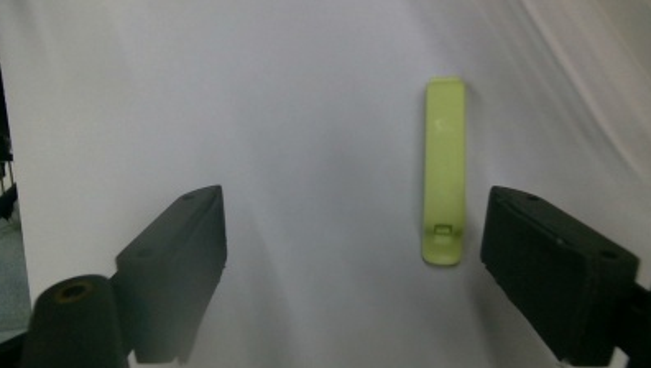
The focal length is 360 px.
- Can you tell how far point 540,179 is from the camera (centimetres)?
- 12.3 centimetres.
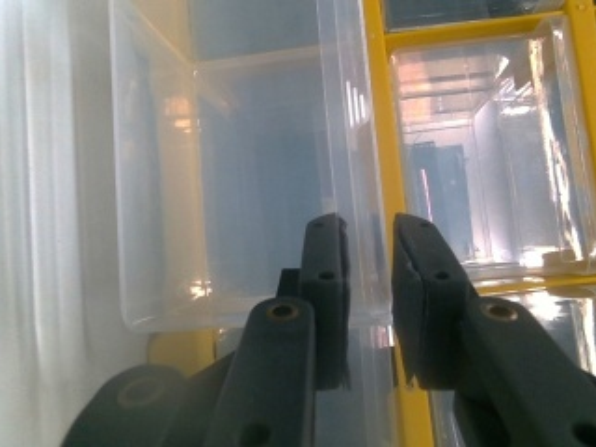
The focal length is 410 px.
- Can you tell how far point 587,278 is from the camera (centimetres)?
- 16.7 centimetres.
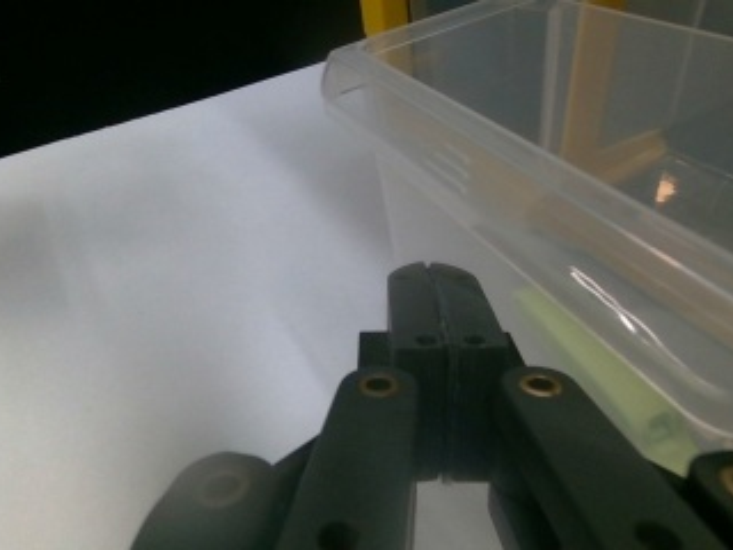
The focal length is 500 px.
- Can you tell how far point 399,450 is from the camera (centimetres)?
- 5.8 centimetres.
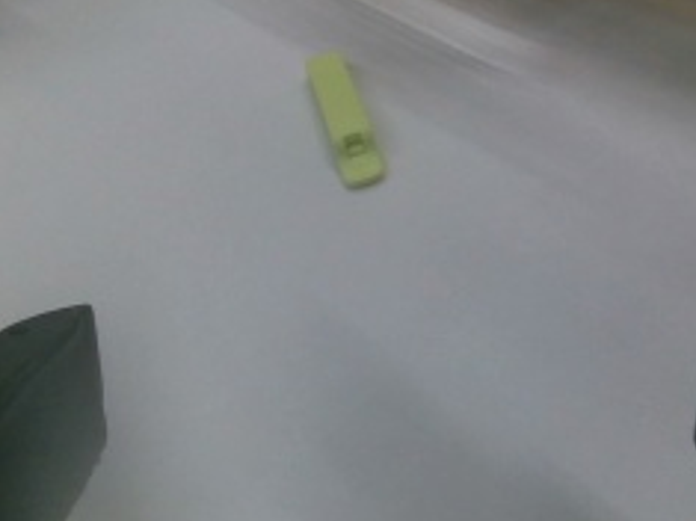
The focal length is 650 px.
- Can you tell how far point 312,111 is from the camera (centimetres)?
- 23.1 centimetres.
